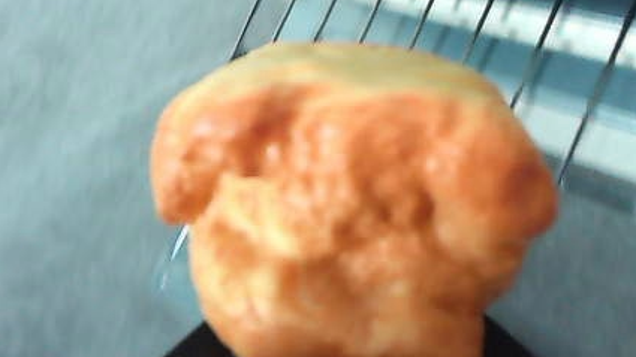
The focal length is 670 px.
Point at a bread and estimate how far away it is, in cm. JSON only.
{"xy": [353, 220], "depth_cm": 7.2}
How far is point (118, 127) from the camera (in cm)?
46.1
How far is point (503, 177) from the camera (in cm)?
7.2
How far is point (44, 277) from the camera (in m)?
0.452
